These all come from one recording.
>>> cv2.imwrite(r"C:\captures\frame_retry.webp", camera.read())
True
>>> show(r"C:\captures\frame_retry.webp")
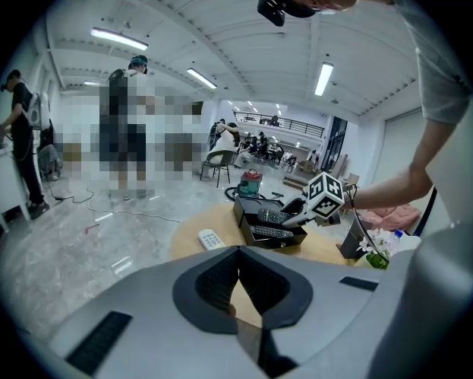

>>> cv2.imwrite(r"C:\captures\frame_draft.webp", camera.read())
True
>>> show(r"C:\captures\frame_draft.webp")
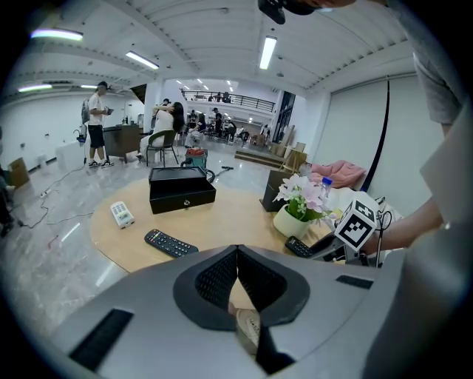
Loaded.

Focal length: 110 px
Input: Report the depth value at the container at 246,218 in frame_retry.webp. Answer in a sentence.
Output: By my estimate, the container at 246,218 in frame_retry.webp is 43 cm from the camera.
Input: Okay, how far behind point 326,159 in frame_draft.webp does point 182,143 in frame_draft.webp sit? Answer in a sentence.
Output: Behind point 326,159 in frame_draft.webp, at a greater camera distance, sits point 182,143 in frame_draft.webp, by 169 cm.
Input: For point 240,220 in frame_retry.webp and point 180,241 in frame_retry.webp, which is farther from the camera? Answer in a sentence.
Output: Comparing point 180,241 in frame_retry.webp and point 240,220 in frame_retry.webp, the more distant object is point 240,220 in frame_retry.webp.
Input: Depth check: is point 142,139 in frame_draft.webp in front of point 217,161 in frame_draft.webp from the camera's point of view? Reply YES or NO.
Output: YES
